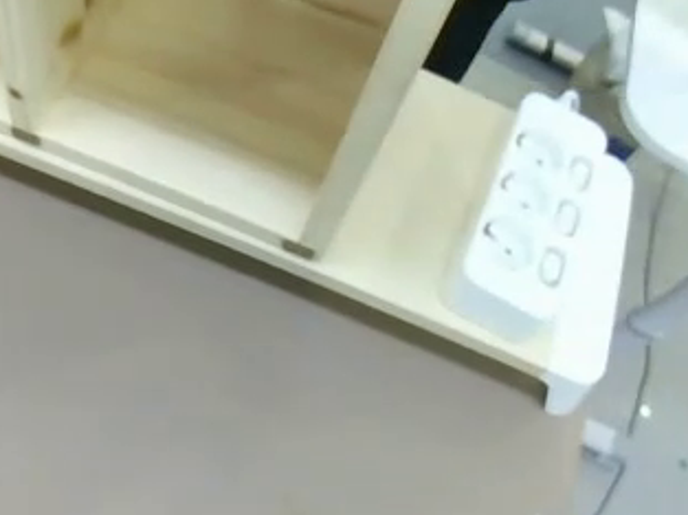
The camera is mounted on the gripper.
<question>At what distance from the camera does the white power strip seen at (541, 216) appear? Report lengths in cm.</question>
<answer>The camera is 51.5 centimetres from the white power strip seen at (541, 216).</answer>
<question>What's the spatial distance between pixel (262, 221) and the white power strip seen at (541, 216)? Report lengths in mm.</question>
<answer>About 182 millimetres.</answer>
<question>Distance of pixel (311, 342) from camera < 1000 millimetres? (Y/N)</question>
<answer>Y</answer>
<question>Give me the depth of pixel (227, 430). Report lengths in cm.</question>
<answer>49.4 centimetres.</answer>
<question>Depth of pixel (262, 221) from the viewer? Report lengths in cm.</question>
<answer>It's roughly 48.9 centimetres from the lens.</answer>
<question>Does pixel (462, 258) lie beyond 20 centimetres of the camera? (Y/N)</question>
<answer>Y</answer>
